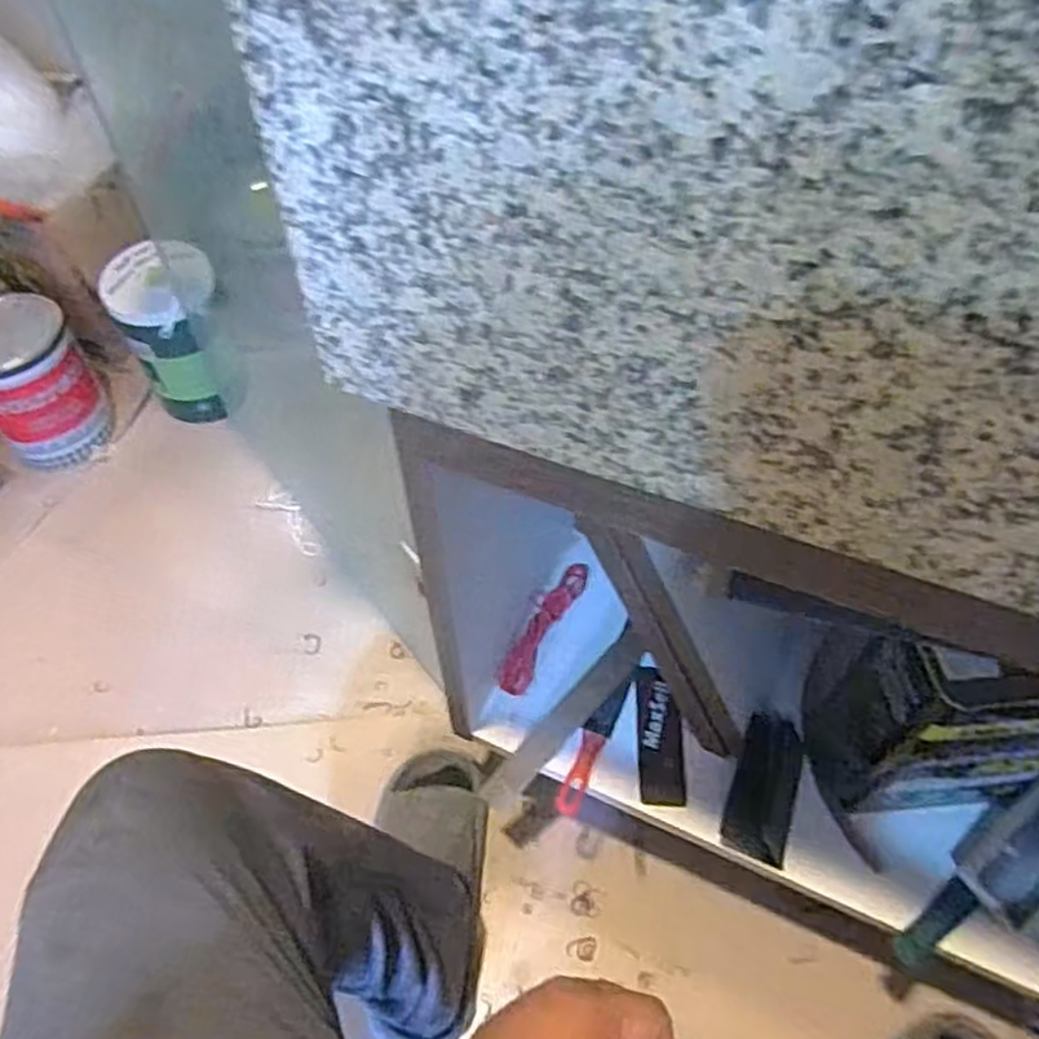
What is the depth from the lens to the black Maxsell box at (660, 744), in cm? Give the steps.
Opposite edges: (652, 665), (662, 806)
True size across the view ≈ 13.4 cm
Size in pixels = √((662 − 652)² + (806 − 665)²) = 141 px
Focal length ≈ 840 px
Distance = focal length × true size ÷ size in pixels = 840 × 13.4 ÷ 141 = 79.8 cm
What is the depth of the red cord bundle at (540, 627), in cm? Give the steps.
Opposite edges: (580, 562), (505, 693)
True size across the view ≈ 15.3 cm
Size in pixels = √((580 − 505)² + (693 − 562)²) = 151 px
Distance = focal length × true size ÷ size in pixels = 840 × 15.3 ÷ 151 = 85.1 cm
